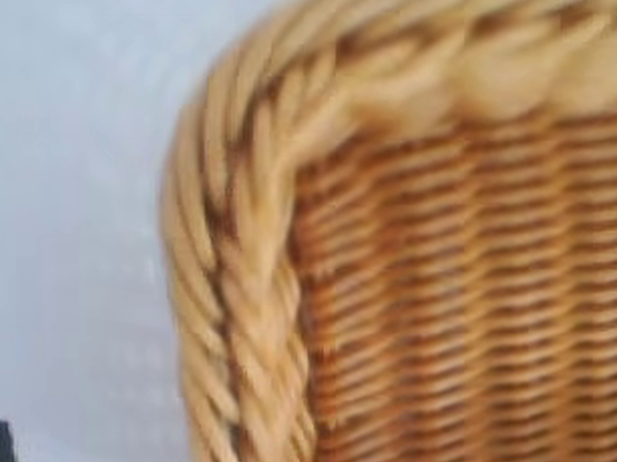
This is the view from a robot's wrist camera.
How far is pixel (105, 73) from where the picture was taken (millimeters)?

248

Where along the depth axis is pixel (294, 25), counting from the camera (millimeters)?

169

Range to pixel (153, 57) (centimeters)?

24.9

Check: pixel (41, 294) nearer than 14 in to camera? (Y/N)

Y

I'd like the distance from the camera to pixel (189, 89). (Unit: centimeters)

25.3

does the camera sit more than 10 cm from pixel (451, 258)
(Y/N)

Y

